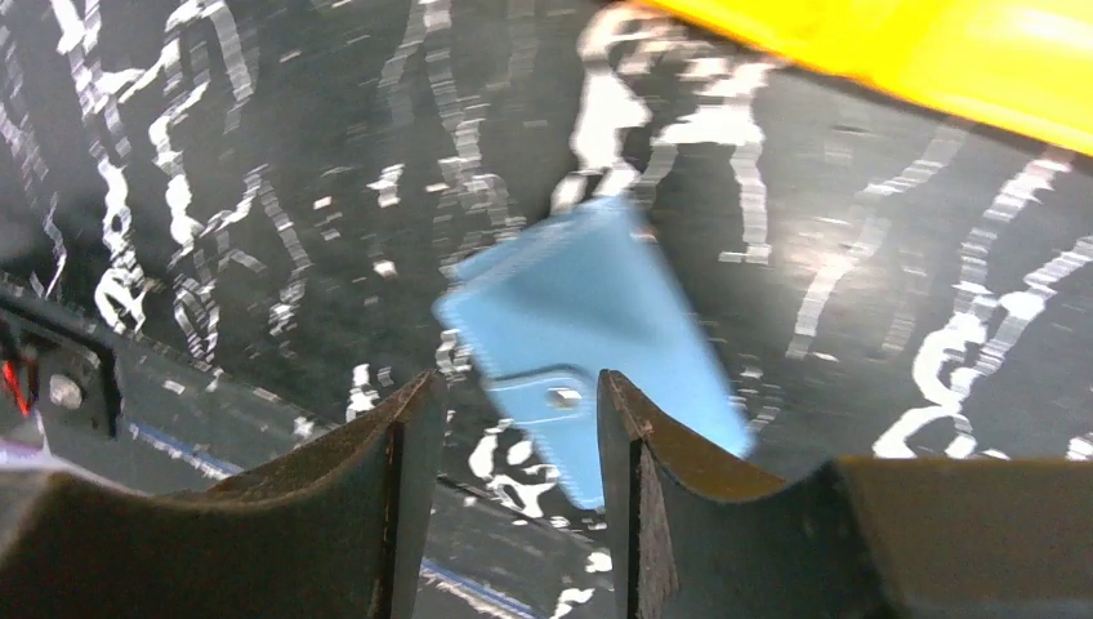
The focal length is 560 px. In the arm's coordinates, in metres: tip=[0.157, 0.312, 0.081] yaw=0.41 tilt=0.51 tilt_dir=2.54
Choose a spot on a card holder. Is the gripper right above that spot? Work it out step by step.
Card holder: pixel (567, 308)
Spot straight below the gripper: (561, 310)
Gap right in the image ≈ 0.003 m
Gap up in the image ≈ 0.001 m
Image right, in the arm's axes = (cos(yaw), sin(yaw)) = (cos(0.41), sin(0.41)) = (0.917, 0.399)
Image up, in the arm's axes = (-sin(yaw), cos(yaw)) = (-0.399, 0.917)
Move = gap right × image right + gap up × image up = 0.003 × (0.917, 0.399) + 0.001 × (-0.399, 0.917) = (0.002, 0.002) m
New position = tip + move = (0.157, 0.312) + (0.002, 0.002) = (0.159, 0.314) m
Distance to move = √(0.002² + 0.002²) = 0.003 m
Lined up (within 0.02 m)? 0.003 < 0.02, so yes
